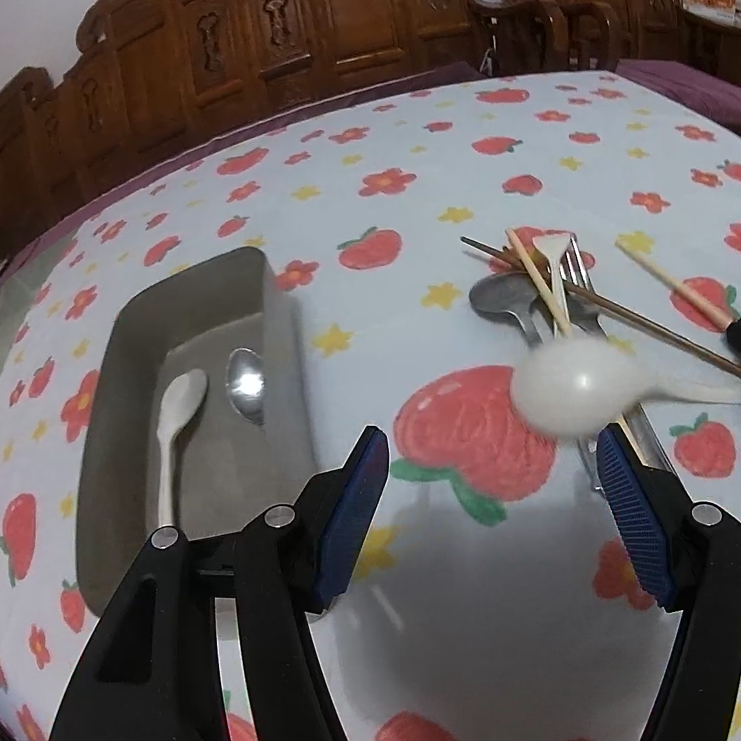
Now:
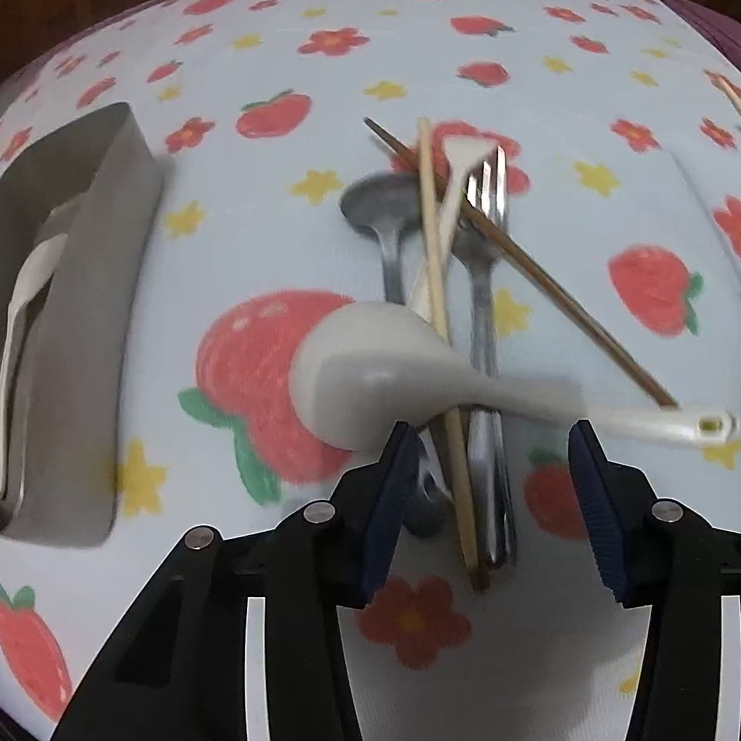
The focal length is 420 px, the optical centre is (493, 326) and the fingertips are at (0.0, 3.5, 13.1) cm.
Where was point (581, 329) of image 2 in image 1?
[671, 344]
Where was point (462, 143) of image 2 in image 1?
[545, 241]
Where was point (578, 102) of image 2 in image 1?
[599, 189]
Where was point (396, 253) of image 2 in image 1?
[532, 327]
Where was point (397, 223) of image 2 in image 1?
[526, 305]
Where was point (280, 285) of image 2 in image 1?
[446, 370]
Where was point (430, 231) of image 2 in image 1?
[552, 304]
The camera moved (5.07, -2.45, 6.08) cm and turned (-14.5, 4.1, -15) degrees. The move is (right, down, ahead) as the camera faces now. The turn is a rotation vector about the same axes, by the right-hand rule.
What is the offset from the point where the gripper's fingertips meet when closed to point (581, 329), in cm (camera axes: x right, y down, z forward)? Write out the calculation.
In image 1: (671, 344)
Lens distortion: too large to triangulate
Depth by eye ≈ 17.2 cm
Right of the camera = (x - centre x) · depth / focal length = (581 - 493) · 17.2 / 420 = 3.6 cm
Down from the camera = (y - centre y) · depth / focal length = (329 - 326) · 17.2 / 420 = 0.1 cm
From the fingertips = (right, down, depth) - fingertips = (3.6, 0.1, 17.2) - (0.0, 3.5, 13.1) = (3.6, -3.4, 4.1) cm
Between the fingers? no
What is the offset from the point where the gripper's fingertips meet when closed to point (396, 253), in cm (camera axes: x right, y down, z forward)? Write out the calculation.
In image 1: (532, 327)
Lens distortion: small
Without the rotation = (532, 327) rotated by (14.5, -4.1, 15) degrees = (515, 226)
Shift in x = 515 - 396 = 119 px
Pixels from centre = 515 - 493 = 22 px
Depth = (focal length · move right - pixels from centre · move ahead) / shift = (420 · 5.07 - 22 · 6.08) / 119 = (2129.4 - 133.76) / 119 = 1995.64 / 119 = 16.8 cm
Right of the camera = (x - centre x) · depth / focal length = (396 - 493) · 16.8 / 420 = -3.9 cm
Down from the camera = (y - centre y) · depth / focal length = (253 - 326) · 16.8 / 420 = -2.9 cm
From the fingertips = (right, down, depth) - fingertips = (-3.9, -2.9, 16.8) - (0.0, 3.5, 13.1) = (-3.9, -6.4, 3.7) cm
Between the fingers? no
